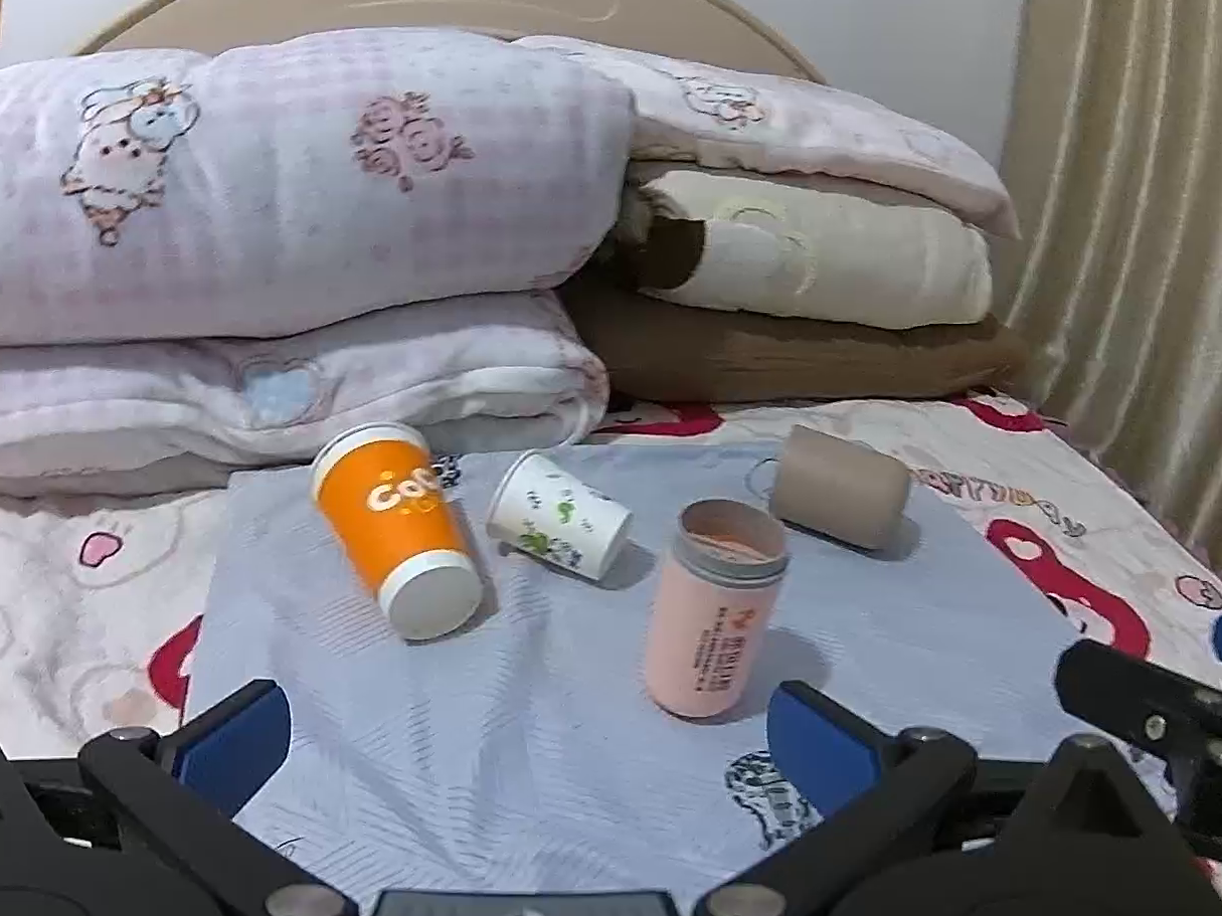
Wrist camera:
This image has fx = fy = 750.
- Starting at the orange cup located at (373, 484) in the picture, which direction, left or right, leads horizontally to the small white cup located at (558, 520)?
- Right
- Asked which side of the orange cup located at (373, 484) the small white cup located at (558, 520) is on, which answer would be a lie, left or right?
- Left
